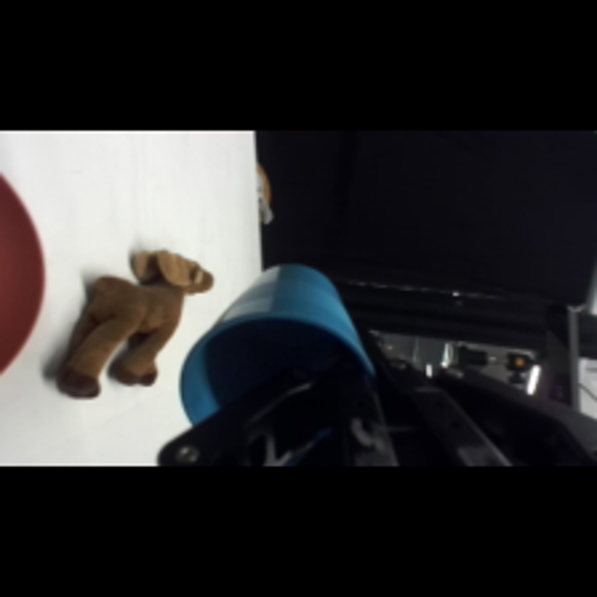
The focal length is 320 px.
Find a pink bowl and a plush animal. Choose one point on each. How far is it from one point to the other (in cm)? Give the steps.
Pink bowl: pixel (14, 297), depth ≈ 21.9 cm
Plush animal: pixel (134, 321), depth ≈ 34.2 cm
Offset across the image ≈ 3.0 cm
Depth offset = 34.2 - 21.9 = 12.3 cm
Straight-line distance = √(offset across the image² + depth offset²) = √(3.0² + 12.3²) = 12.7 cm
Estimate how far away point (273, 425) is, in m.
0.101
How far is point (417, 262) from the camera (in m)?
1.141
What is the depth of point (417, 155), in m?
1.014
